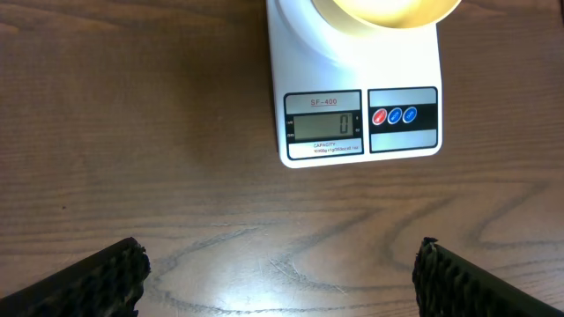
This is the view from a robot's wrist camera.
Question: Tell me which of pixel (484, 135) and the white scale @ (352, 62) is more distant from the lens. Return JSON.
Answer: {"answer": "pixel (484, 135)"}

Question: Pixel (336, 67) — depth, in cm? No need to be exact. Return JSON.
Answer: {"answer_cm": 24}

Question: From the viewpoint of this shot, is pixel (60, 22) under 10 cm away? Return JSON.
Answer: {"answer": false}

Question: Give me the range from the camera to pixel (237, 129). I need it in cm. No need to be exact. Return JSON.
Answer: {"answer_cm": 25}

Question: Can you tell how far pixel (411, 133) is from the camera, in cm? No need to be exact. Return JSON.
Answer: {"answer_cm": 26}

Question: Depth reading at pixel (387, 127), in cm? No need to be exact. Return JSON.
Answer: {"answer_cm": 25}

